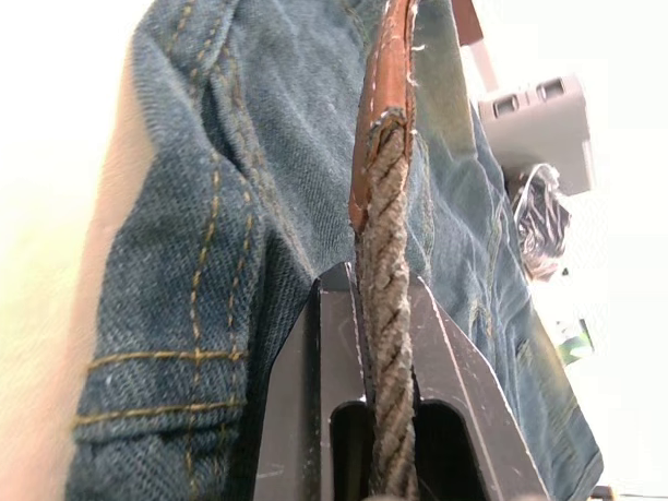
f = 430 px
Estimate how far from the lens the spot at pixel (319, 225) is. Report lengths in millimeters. About 128 mm.
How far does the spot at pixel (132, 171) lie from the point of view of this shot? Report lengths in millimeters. Maybe 77 mm.
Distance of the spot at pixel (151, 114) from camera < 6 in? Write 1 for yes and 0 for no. 1
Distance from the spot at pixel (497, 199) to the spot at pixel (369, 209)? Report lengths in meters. Around 0.31 m.
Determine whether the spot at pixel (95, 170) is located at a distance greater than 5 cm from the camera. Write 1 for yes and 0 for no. 1
